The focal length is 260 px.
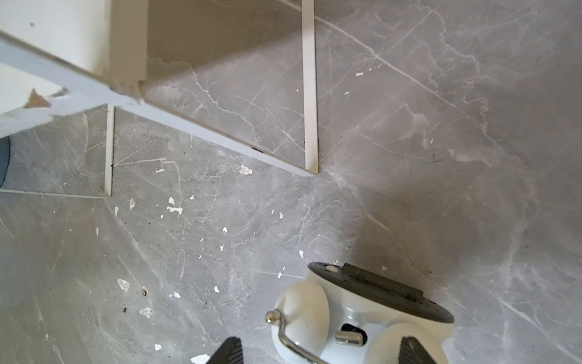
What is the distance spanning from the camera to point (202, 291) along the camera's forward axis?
0.27 m

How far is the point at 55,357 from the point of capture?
0.37 meters

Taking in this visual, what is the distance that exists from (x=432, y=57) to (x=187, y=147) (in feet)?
0.83

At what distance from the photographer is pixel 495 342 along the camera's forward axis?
0.511 feet

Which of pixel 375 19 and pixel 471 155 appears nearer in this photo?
pixel 471 155

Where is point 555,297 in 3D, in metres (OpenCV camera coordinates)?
(0.165, 0.067, 0.145)

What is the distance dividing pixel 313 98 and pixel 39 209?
458 millimetres

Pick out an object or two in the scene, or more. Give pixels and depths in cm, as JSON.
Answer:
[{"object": "round white twin-bell alarm clock", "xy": [357, 310], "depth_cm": 10.8}]

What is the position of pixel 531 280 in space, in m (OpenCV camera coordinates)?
(0.155, 0.059, 0.152)

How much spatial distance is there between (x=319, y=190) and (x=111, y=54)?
6.52 inches

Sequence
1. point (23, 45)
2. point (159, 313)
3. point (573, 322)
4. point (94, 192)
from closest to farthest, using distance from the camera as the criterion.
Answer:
point (23, 45)
point (573, 322)
point (159, 313)
point (94, 192)

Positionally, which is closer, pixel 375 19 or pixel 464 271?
pixel 464 271

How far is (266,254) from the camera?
24.4cm

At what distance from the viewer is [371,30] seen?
226mm

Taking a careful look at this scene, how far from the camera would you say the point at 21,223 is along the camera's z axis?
1.493 ft

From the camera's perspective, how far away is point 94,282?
35.5cm

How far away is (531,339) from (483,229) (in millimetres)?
69

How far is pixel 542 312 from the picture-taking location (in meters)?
0.15
